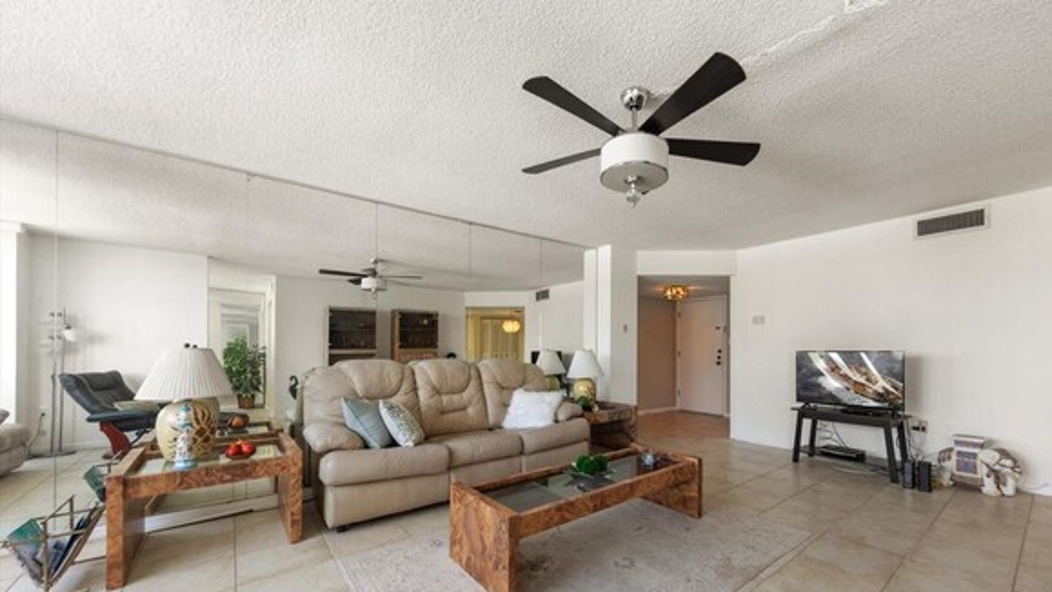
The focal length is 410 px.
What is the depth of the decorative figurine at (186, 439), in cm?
235.5
